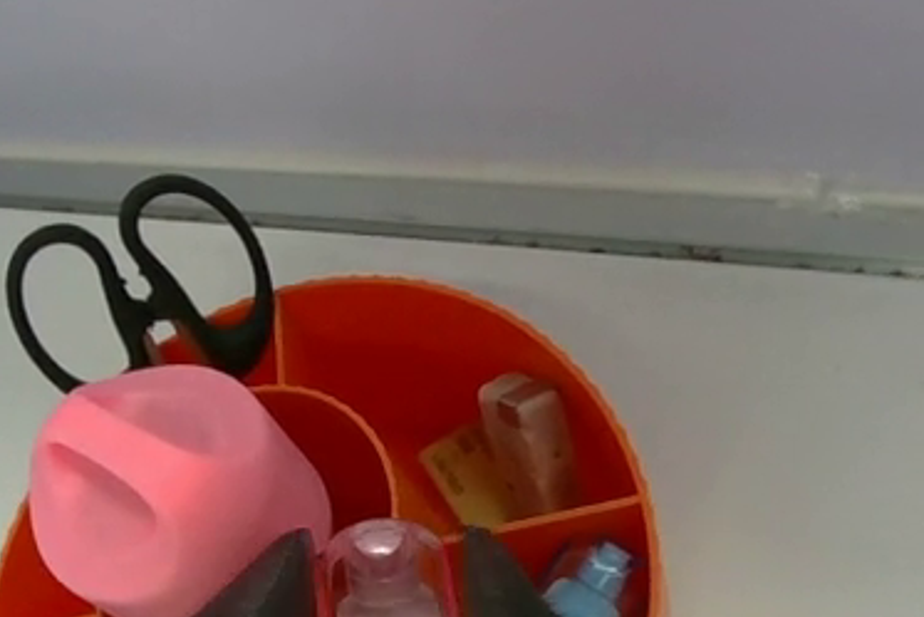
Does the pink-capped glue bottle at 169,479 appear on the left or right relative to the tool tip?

left

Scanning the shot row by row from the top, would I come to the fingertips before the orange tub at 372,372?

no

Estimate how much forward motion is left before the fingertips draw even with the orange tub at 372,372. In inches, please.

3.8 in

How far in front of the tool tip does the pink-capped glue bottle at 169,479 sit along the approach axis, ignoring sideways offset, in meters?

0.006 m

